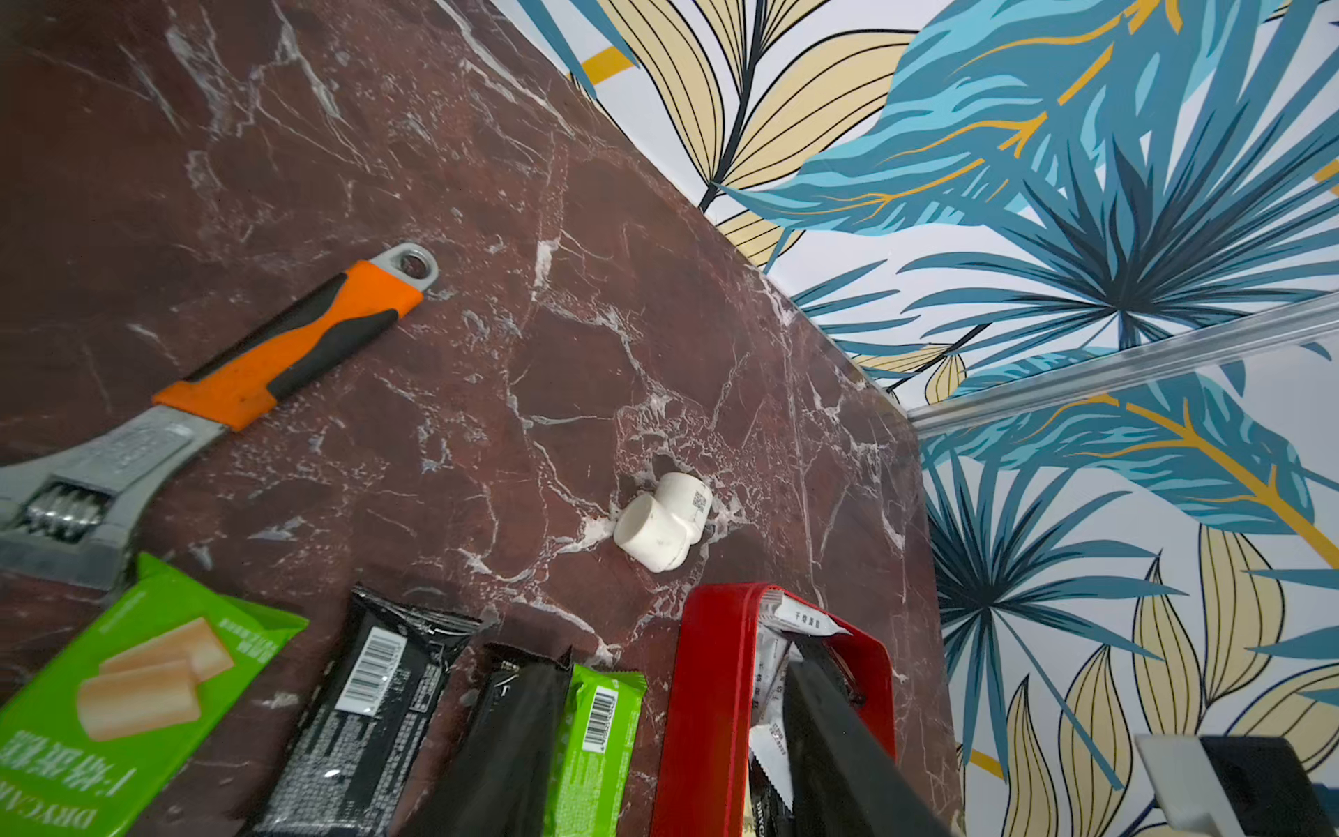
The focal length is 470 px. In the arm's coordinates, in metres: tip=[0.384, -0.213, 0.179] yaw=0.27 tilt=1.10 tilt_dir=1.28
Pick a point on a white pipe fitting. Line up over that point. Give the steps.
White pipe fitting: at (662, 521)
Where the gripper would land: (404, 652)
Offset right in the image ≈ 0.122 m
Offset up in the image ≈ 0.062 m
Image right, in the arm's axes = (cos(yaw), sin(yaw)) = (cos(0.27), sin(0.27)) = (0.964, 0.267)
Image up, in the arm's axes = (-sin(yaw), cos(yaw)) = (-0.267, 0.964)
Move = offset right × image right + offset up × image up = 0.122 × (0.964, 0.267) + 0.062 × (-0.267, 0.964) = (0.101, 0.092) m
New position = tip + move = (0.384, -0.213) + (0.101, 0.092) = (0.485, -0.121) m
Length of the move = √(0.101² + 0.092²) = 0.137 m
Lined up already (within 0.02 m)? 0.137 ≥ 0.02, so no
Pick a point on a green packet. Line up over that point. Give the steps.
Green packet: at (118, 710)
Where the gripper would land: (404, 652)
Offset right in the image ≈ -0.075 m
Offset up in the image ≈ -0.011 m
Image right, in the arm's axes = (cos(yaw), sin(yaw)) = (cos(0.27), sin(0.27)) = (0.964, 0.267)
Image up, in the arm's axes = (-sin(yaw), cos(yaw)) = (-0.267, 0.964)
Move = offset right × image right + offset up × image up = -0.075 × (0.964, 0.267) + (-0.011) × (-0.267, 0.964) = (-0.069, -0.031) m
New position = tip + move = (0.384, -0.213) + (-0.069, -0.031) = (0.315, -0.244) m
Length of the move = √((-0.069)² + (-0.031)²) = 0.076 m
Lined up already (within 0.02 m)? 0.076 ≥ 0.02, so no
